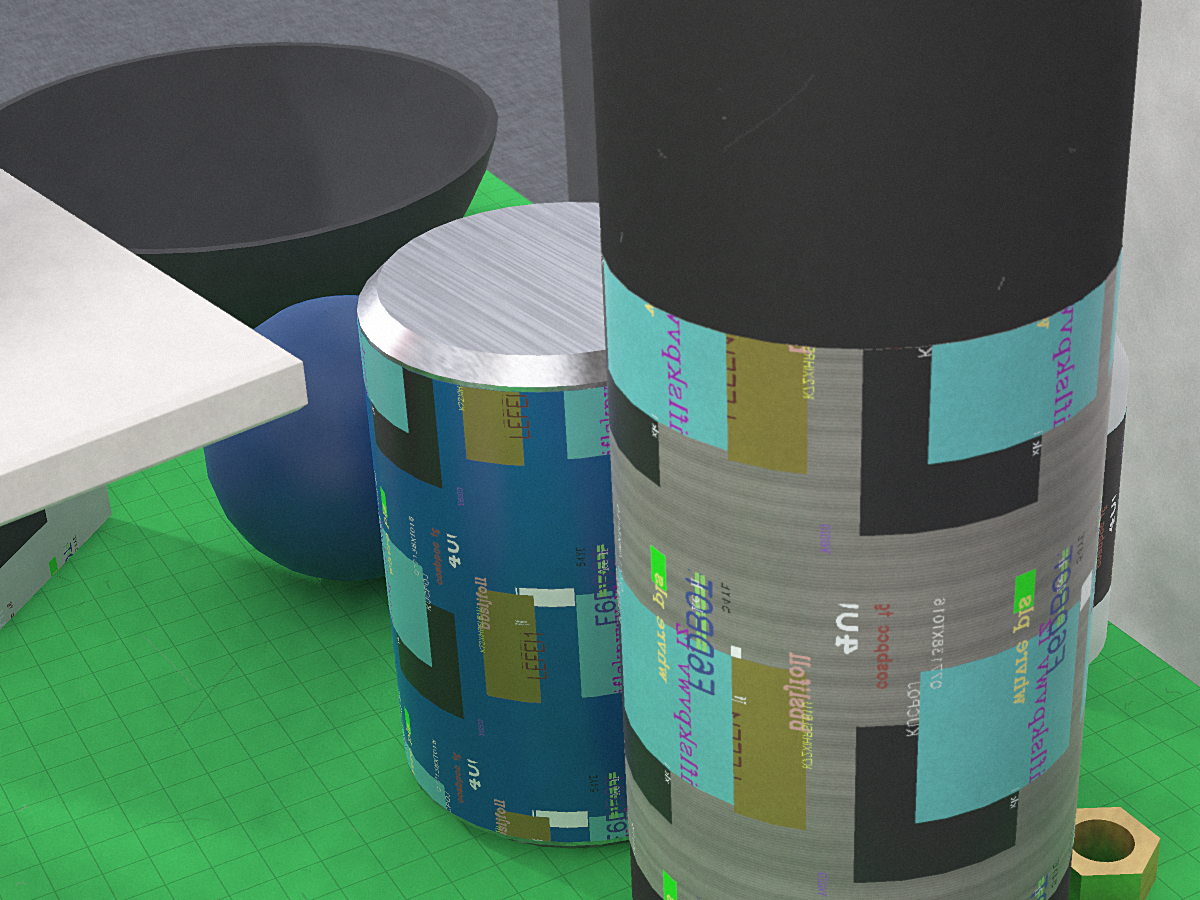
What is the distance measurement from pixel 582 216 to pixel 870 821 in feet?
0.490

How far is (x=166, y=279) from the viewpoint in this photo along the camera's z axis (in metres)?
0.295

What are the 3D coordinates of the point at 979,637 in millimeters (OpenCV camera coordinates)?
(55, 27, 318)

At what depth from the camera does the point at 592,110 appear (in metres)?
2.454

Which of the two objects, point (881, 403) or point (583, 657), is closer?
point (881, 403)

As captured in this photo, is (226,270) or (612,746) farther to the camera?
(226,270)

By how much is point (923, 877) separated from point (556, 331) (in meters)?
0.116

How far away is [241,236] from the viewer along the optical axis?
2.255 ft

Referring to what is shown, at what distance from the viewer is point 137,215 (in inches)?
26.93

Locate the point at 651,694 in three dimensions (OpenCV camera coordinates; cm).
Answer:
(0.8, 3.8, 34.3)

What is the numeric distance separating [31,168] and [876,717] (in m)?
0.422

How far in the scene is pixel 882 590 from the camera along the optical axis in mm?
310

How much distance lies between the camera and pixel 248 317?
1.924ft

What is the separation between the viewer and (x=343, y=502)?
485 millimetres

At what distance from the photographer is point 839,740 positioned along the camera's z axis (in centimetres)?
32.4

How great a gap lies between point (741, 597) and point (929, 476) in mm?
34

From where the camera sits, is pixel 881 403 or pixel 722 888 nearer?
pixel 881 403
